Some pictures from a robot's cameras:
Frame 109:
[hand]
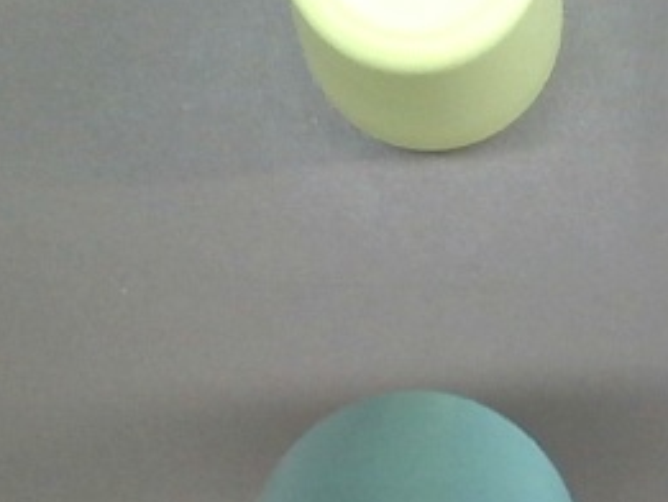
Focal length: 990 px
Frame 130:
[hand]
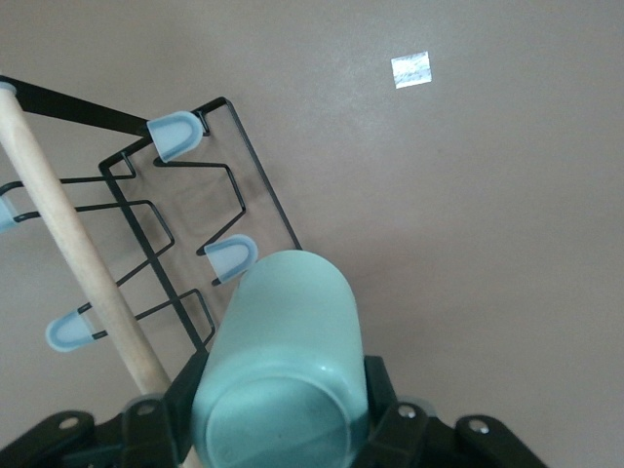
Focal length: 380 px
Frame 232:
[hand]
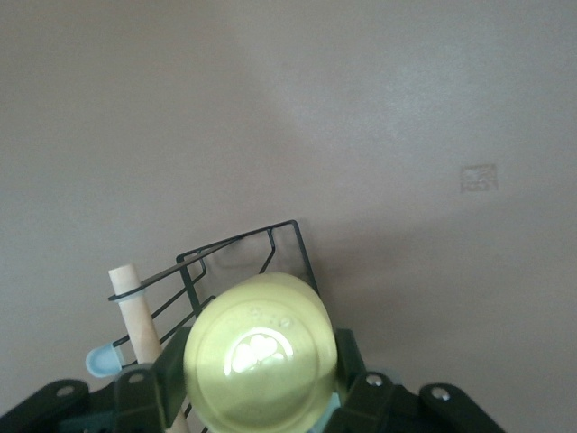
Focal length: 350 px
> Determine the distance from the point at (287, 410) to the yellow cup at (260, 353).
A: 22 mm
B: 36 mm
A
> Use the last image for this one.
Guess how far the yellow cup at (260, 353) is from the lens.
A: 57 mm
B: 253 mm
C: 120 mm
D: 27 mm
C
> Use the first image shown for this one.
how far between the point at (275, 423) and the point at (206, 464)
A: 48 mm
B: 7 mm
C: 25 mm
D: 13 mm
C
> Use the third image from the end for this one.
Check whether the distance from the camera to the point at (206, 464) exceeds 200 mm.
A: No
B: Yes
B
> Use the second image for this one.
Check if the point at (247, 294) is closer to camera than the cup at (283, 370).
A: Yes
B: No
B
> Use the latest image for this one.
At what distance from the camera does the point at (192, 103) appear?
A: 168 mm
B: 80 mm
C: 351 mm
C
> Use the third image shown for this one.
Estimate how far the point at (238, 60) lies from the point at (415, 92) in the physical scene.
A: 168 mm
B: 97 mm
A
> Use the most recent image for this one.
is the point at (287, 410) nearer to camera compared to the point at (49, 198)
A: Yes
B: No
A
